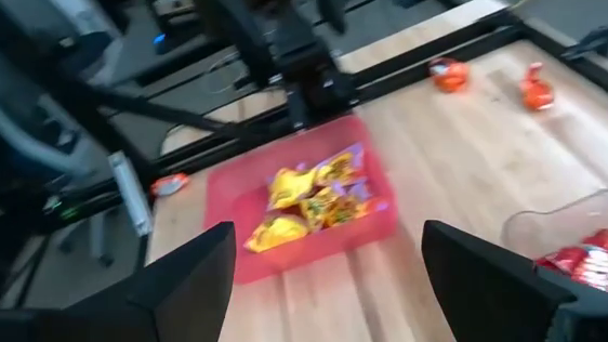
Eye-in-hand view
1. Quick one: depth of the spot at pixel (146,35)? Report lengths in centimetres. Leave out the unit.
112.0
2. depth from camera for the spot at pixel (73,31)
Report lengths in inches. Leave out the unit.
110.7
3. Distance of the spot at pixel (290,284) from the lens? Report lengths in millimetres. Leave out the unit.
453
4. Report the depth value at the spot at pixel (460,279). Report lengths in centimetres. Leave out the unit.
8.5
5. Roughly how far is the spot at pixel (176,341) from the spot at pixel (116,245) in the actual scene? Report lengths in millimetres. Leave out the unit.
2108
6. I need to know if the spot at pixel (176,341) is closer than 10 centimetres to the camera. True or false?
True.
